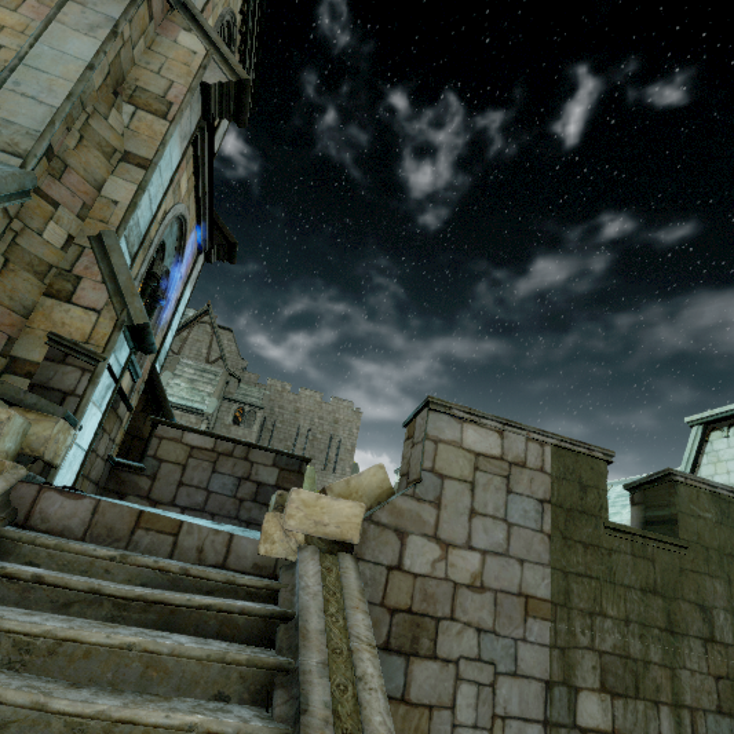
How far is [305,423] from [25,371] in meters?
36.9

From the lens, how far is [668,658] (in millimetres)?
4439

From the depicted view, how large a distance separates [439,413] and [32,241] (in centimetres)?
511

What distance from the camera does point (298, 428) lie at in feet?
147

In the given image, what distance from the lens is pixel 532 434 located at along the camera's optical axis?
498 centimetres

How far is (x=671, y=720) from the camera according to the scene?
13.7 feet

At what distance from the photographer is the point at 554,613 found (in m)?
4.23

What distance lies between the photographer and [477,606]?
402 centimetres

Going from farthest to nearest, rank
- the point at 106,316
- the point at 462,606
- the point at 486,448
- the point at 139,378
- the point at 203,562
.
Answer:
the point at 139,378 → the point at 106,316 → the point at 486,448 → the point at 462,606 → the point at 203,562

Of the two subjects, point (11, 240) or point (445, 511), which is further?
point (11, 240)

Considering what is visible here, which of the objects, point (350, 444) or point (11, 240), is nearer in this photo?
point (11, 240)

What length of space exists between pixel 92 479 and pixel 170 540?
3246 millimetres

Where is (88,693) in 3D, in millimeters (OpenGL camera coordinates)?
(-1469, -1727, -2141)

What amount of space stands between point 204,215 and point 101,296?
4969 millimetres

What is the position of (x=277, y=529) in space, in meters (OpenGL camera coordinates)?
(-0.78, -1.43, -3.71)

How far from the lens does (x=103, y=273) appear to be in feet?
17.9

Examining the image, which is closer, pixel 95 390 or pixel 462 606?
pixel 462 606

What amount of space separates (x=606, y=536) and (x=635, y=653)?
111 cm

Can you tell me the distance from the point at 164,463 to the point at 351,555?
433cm

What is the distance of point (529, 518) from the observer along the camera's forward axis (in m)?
4.56

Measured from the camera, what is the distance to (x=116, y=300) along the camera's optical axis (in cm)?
537

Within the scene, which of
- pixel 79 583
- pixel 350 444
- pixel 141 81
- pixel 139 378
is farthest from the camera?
pixel 350 444

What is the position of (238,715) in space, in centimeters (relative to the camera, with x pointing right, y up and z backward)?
(-71, -194, -229)
